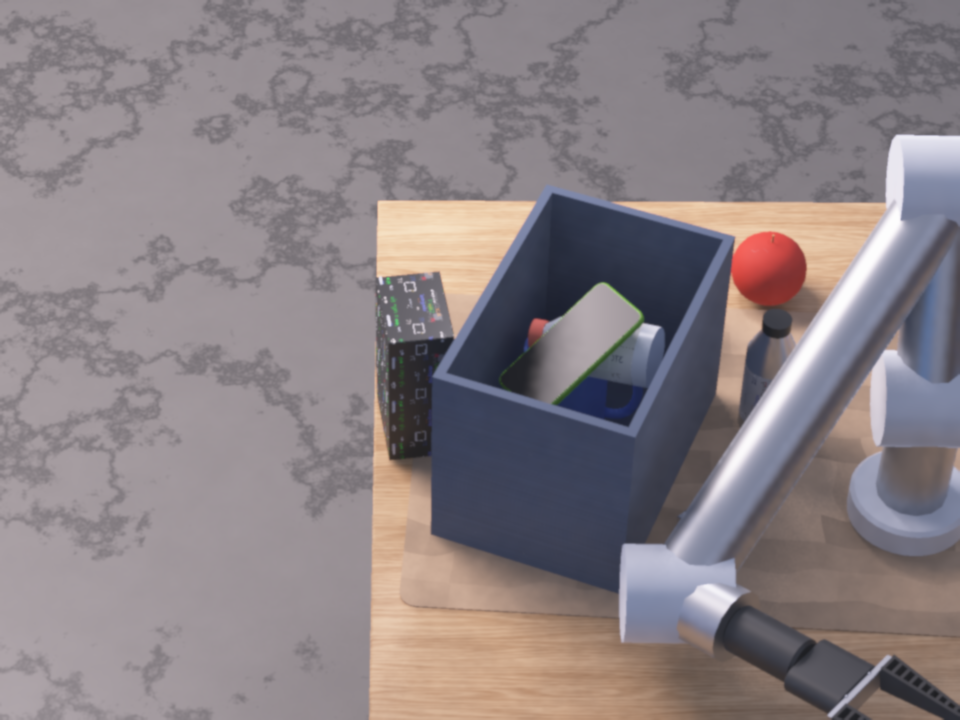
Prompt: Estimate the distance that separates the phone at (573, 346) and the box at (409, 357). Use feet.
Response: 0.5 feet

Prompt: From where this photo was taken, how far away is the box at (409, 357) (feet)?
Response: 8.1 feet

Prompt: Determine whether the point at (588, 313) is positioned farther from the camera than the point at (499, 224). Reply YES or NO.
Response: NO

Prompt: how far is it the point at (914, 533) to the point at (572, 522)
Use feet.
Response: 1.1 feet

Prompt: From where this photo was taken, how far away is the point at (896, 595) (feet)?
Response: 8.1 feet

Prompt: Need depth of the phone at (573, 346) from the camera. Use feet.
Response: 8.0 feet

